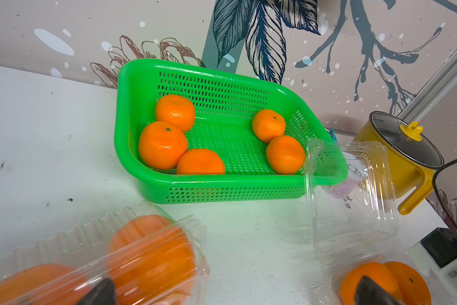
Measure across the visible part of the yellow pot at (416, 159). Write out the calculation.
Actual size ≈ 19.7 cm
Opposite edges: (375, 111), (427, 195)
Size in the image = √((427 − 375)² + (195 − 111)²) = 99 px
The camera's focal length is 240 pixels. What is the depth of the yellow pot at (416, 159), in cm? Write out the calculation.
Depth = focal length × actual size ÷ size in the image = 240 × 19.7 ÷ 99 = 47.8 cm
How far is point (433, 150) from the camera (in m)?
0.53
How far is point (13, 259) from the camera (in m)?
0.26
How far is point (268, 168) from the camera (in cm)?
49.2
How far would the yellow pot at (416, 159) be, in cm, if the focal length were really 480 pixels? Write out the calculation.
Depth = focal length × actual size ÷ size in the image = 480 × 19.7 ÷ 99 = 95.5 cm
